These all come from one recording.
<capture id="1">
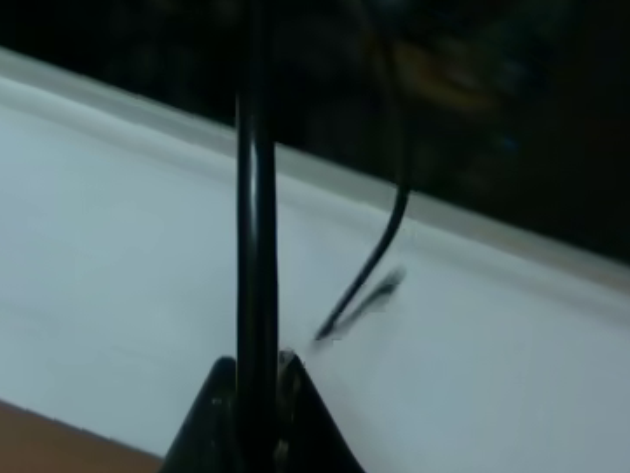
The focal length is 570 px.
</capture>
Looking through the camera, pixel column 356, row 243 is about 18.8 inches away.
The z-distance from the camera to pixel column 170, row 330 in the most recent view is 21.0 inches.
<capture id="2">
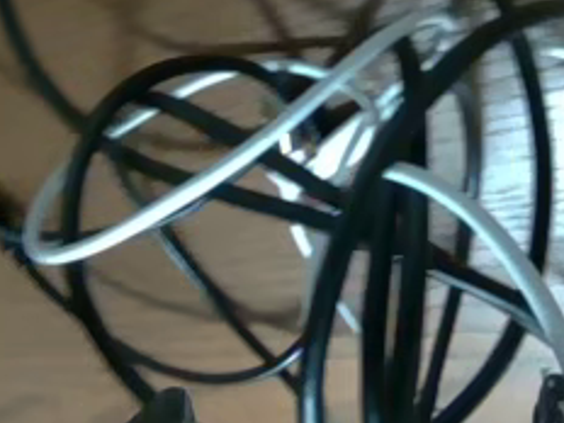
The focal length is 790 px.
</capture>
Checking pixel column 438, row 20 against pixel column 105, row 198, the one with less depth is pixel column 438, row 20.
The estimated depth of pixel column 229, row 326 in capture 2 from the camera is 11.3 inches.
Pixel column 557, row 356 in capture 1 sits 20.6 inches from the camera.
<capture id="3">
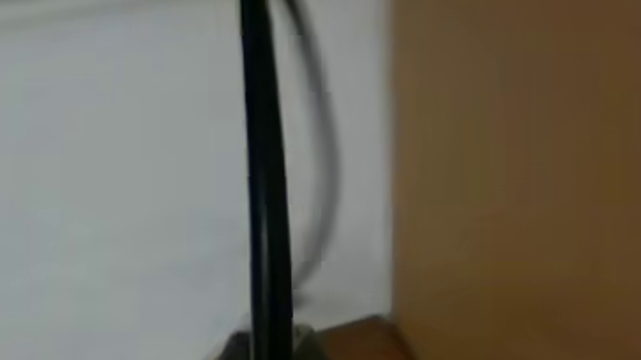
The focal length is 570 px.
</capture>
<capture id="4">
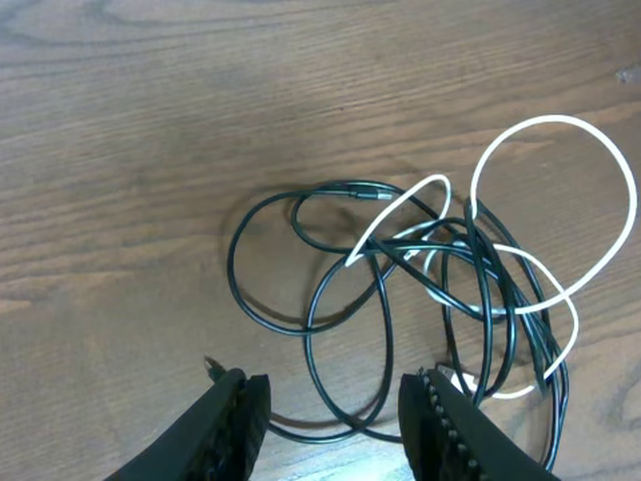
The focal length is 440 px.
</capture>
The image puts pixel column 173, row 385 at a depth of 12.2 inches.
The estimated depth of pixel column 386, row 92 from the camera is 15.4 inches.
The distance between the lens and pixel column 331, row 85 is 15.4 inches.
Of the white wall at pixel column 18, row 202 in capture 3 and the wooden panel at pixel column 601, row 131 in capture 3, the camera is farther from the white wall.
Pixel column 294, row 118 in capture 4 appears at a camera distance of 14.9 inches.
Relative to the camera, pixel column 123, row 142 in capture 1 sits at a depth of 17.3 inches.
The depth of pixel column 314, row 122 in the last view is 14.9 inches.
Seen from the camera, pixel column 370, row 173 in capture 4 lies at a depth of 14.4 inches.
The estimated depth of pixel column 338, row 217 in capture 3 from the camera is 20.5 inches.
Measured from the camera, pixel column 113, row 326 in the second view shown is 12.3 inches away.
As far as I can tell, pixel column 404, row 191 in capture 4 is 14.2 inches from the camera.
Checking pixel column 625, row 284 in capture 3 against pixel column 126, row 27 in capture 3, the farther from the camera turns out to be pixel column 126, row 27 in capture 3.
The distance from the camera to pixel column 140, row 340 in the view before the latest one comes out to 19.8 inches.
